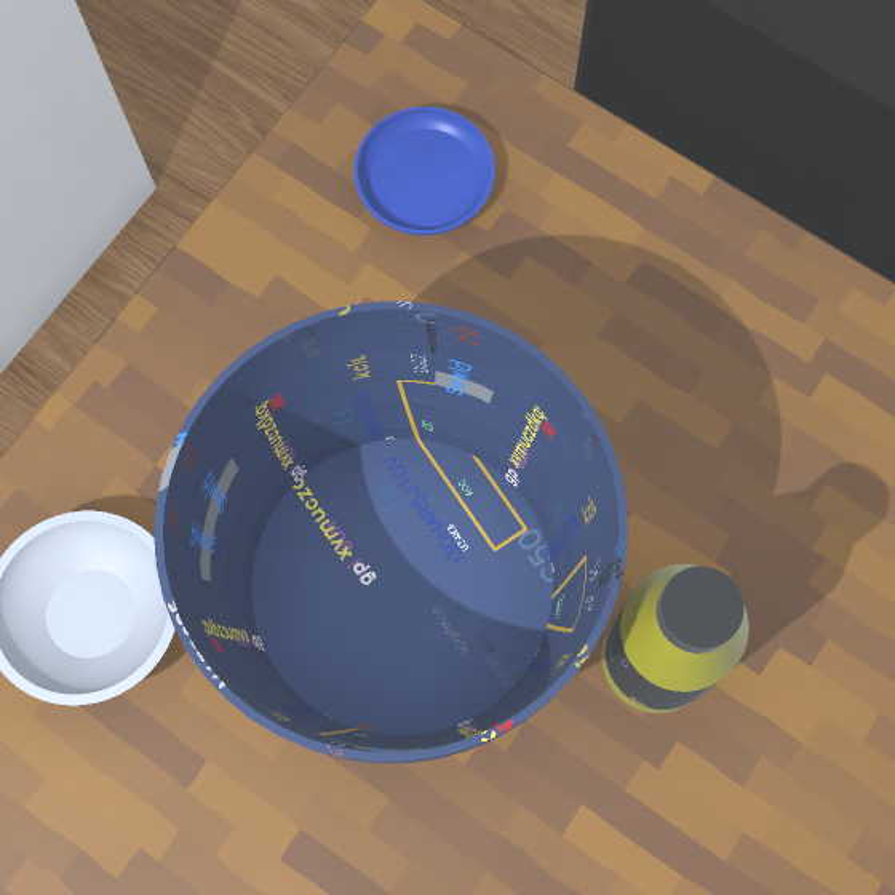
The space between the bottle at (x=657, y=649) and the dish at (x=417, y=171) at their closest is 7.9 inches.
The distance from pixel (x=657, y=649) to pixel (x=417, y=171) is 11.3 inches.
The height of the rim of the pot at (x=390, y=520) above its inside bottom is 4.5 inches.
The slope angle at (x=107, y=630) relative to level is 0 degrees.
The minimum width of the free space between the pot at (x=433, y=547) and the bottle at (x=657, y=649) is 0.3 inches.
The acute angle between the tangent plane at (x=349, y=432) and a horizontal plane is 77 degrees.
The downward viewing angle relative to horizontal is 73 degrees.
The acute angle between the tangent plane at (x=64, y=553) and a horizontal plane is 37 degrees.
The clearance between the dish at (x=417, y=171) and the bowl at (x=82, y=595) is 7.3 inches.
